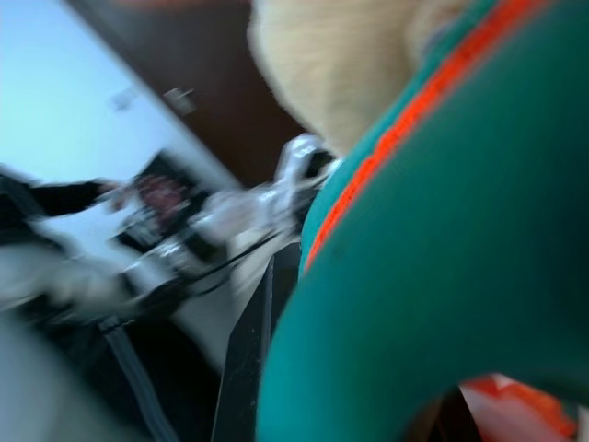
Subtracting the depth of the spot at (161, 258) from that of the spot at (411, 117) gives -45.1 cm.
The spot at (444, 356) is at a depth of 6.0 cm.
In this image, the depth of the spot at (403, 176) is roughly 6.0 cm.
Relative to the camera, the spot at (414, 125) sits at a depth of 6.1 cm.
